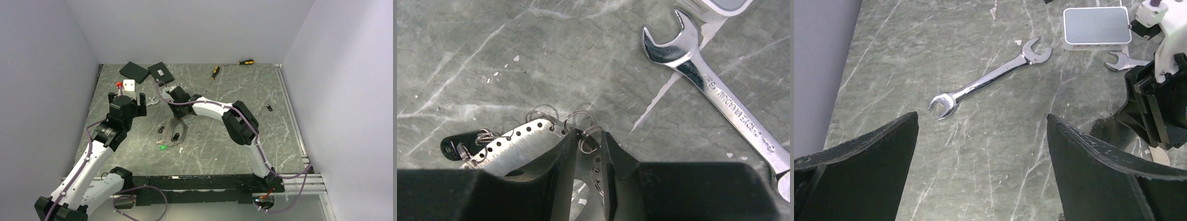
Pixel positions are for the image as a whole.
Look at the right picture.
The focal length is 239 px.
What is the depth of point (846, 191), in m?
0.075
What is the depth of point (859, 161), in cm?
8.2
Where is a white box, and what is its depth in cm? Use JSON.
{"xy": [1095, 28], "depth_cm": 38.4}
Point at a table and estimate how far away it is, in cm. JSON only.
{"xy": [924, 39], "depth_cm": 44.0}
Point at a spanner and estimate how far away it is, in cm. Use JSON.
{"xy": [990, 79], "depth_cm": 39.5}
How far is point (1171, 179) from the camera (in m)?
0.046
